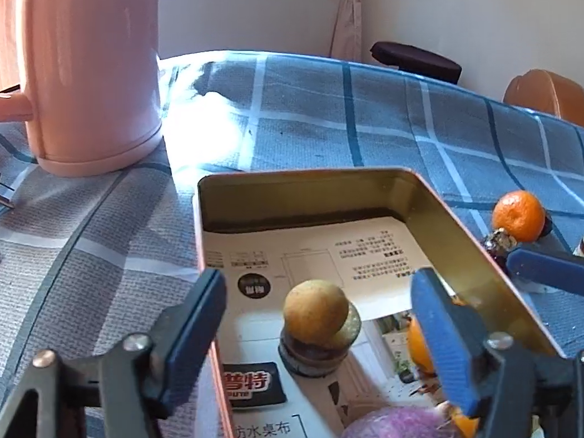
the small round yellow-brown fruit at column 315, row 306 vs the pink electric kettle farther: the pink electric kettle
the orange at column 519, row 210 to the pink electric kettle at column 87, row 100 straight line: 36 centimeters
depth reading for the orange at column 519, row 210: 24 centimeters
